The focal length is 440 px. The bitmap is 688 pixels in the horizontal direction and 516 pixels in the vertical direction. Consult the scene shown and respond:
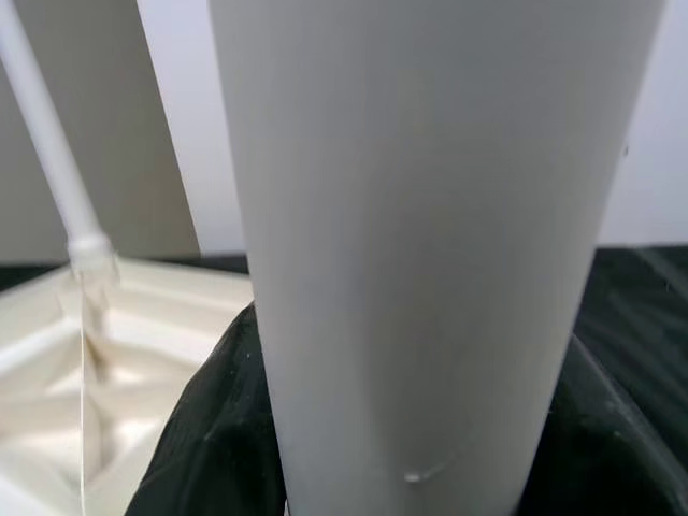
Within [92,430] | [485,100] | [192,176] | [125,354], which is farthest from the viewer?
[192,176]

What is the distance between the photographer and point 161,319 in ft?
1.269

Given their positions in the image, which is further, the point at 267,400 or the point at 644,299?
the point at 644,299

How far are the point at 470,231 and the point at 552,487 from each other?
0.130ft

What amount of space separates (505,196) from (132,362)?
363 millimetres

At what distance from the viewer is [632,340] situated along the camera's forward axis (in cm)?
31.9

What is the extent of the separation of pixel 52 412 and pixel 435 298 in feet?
1.076

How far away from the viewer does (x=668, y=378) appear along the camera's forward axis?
27.9cm

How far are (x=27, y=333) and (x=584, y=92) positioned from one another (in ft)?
1.661

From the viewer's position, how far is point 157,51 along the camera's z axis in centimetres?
48.4

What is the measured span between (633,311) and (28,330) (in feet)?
1.797

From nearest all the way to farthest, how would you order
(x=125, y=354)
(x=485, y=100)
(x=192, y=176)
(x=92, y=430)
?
(x=485, y=100)
(x=92, y=430)
(x=125, y=354)
(x=192, y=176)

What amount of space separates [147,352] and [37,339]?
0.153 m

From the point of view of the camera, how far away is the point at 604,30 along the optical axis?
0.043m

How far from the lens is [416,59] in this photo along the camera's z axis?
0.138ft

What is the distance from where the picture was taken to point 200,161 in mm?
519

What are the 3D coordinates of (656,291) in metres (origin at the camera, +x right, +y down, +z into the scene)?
(0.274, 0.035, 0.379)

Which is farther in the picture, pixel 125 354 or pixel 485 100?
pixel 125 354

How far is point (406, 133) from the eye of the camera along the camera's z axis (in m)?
0.045

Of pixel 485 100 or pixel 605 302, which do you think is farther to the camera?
pixel 605 302

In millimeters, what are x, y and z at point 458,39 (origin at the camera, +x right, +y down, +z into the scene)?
(11, -20, 41)

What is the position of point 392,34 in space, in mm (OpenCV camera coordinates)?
(5, -21, 41)

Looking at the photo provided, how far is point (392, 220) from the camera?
0.158 feet
